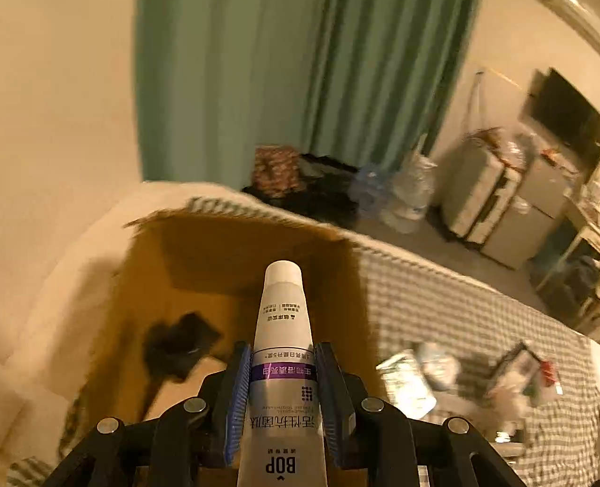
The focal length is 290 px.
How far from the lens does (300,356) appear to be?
109 mm

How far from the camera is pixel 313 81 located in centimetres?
165.6

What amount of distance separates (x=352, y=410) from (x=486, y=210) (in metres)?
1.789

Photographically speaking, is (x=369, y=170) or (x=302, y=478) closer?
(x=302, y=478)

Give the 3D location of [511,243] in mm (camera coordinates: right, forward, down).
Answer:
(1361, 1501, -48)

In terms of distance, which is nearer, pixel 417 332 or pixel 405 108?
pixel 417 332

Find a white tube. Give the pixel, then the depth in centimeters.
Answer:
(282, 379), 10.1 centimeters

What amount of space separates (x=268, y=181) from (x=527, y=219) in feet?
5.151

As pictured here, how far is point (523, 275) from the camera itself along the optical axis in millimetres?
1627

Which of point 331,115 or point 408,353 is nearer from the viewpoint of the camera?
point 408,353

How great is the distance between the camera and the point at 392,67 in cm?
153.2

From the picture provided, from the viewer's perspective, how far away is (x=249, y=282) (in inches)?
13.91

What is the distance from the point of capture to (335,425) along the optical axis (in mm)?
71

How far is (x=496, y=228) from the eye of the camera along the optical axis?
1497mm

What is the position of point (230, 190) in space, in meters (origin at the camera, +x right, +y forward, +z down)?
(-0.128, 0.525, -0.100)

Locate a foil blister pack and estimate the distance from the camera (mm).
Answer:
[406,381], 335 mm

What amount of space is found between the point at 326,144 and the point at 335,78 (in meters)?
0.485

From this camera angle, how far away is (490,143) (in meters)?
1.395

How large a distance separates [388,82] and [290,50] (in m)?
0.697
